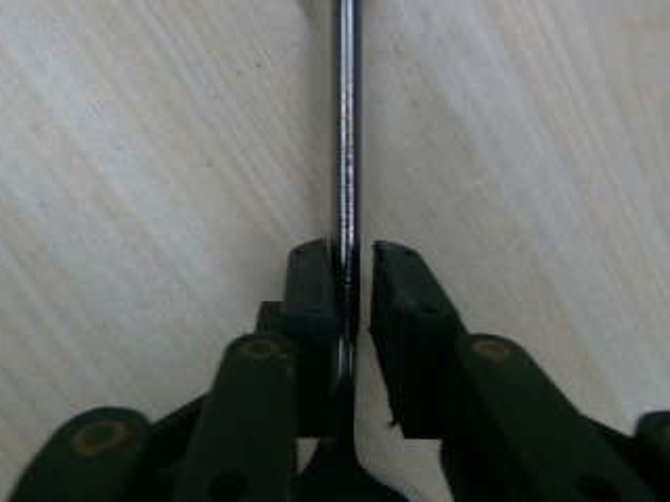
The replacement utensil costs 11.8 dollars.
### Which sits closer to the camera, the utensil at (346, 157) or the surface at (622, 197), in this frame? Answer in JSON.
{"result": "utensil at (346, 157)"}

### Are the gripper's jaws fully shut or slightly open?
The jaws are slightly open.

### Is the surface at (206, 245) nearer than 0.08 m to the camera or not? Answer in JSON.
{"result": false}

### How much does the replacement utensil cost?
11.8 dollars

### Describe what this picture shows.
A black robot gripper is positioned around the shiny metal handle of a utensil lying on a pale wood-grain surface.

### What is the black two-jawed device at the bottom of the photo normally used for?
Grasping and holding objects

